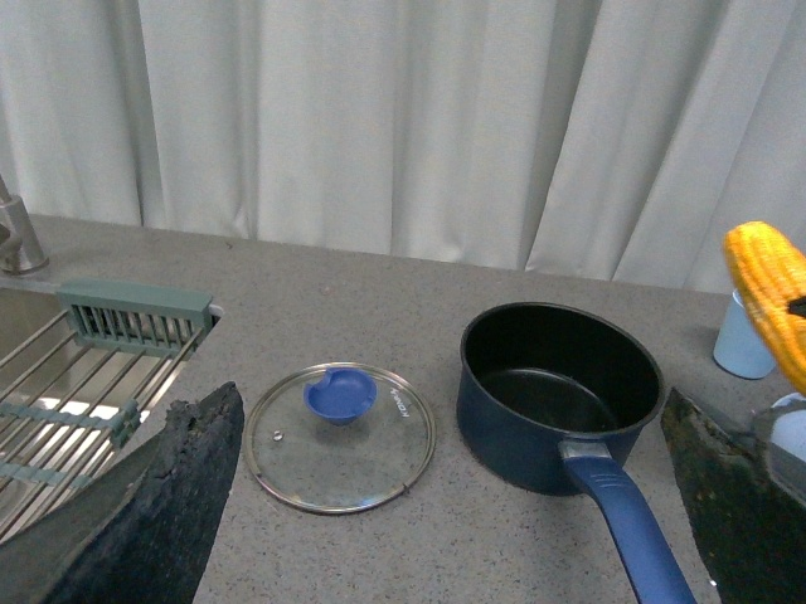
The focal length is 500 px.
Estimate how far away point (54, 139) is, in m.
0.718
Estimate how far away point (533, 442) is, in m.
0.373
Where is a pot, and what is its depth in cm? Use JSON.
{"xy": [561, 389], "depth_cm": 51.0}
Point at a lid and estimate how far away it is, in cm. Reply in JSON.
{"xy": [323, 464], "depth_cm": 42.2}
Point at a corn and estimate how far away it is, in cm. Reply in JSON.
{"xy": [765, 264], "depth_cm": 33.0}
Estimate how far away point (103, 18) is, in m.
0.625
